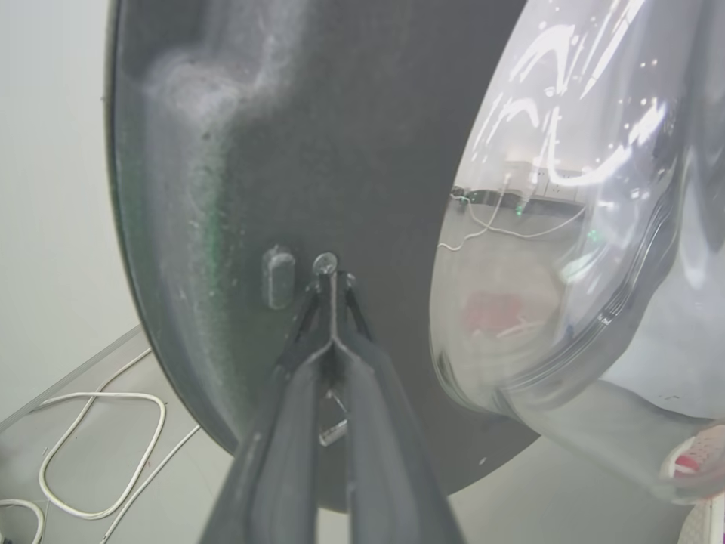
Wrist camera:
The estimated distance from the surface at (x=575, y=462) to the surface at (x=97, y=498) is 0.809 meters.
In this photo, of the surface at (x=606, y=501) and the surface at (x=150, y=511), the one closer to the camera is the surface at (x=606, y=501).
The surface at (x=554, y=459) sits 0.583 meters from the camera.
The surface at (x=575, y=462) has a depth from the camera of 0.576 meters.
